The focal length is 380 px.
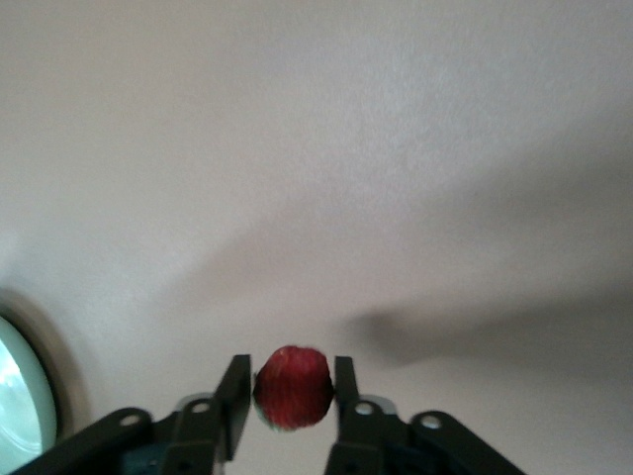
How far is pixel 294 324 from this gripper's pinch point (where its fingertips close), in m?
0.061

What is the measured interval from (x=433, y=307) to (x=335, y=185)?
3.03 inches

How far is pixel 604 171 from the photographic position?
0.145 meters

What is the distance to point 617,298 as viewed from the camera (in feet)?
0.496

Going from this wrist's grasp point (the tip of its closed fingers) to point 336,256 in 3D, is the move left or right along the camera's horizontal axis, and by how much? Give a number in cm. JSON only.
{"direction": "right", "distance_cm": 2.0}

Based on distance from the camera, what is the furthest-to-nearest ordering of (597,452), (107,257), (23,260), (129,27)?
1. (23,260)
2. (107,257)
3. (129,27)
4. (597,452)

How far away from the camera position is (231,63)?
0.207 meters

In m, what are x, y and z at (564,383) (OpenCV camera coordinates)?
(0.107, 0.063, 0.166)

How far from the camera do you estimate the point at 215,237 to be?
0.237m

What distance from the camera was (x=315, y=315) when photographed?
216 millimetres

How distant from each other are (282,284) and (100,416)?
0.250m

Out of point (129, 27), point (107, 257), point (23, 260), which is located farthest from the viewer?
point (23, 260)

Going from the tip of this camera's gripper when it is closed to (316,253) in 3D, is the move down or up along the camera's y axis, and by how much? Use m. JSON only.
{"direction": "up", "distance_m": 0.052}

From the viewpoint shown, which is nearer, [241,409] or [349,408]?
[349,408]

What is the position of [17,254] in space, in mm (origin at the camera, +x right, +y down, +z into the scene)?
(-275, 14, 345)

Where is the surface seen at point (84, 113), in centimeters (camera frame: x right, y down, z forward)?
(-16.5, -8.9, 26.7)

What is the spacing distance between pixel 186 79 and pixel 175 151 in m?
0.043

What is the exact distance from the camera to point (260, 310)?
0.233 meters

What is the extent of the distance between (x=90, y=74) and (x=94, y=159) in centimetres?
5.7

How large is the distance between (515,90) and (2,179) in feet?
1.302

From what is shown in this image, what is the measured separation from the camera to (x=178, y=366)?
27.7 centimetres

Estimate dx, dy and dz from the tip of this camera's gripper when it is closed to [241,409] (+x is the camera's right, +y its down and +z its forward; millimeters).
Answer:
(-18, 3, -23)

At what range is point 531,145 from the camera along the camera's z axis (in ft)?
0.504

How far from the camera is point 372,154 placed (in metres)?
0.183

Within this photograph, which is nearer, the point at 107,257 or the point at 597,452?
the point at 597,452

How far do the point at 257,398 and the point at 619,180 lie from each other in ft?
0.530

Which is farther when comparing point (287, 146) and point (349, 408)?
point (287, 146)
